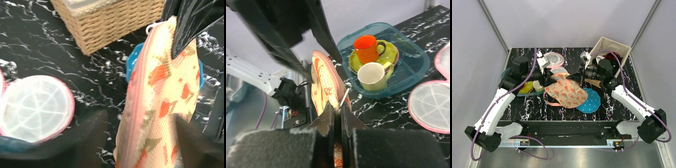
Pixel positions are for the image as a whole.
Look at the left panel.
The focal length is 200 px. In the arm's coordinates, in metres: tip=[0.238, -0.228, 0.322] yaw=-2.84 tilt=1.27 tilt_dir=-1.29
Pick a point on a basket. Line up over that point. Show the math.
Basket: pixel (115, 20)
Spot straight below the gripper: (137, 117)
Gap right in the picture: about -0.043 m
Gap up in the picture: about 0.294 m
Picture right, in the arm's axes = (cos(yaw), sin(yaw)) = (cos(-2.84), sin(-2.84)) = (-0.955, -0.297)
Picture up, in the arm's axes = (-sin(yaw), cos(yaw)) = (0.297, -0.955)
Move = gap right * picture right + gap up * picture up = -0.043 * (-0.955, -0.297) + 0.294 * (0.297, -0.955) = (0.128, -0.268) m
Target = tip + move = (0.238, -0.228) + (0.128, -0.268) = (0.366, -0.496) m
Distance to move = sqrt(0.128^2 + (-0.268)^2) = 0.297 m
Already lined up (within 0.02 m)? 0.297 >= 0.02, so no
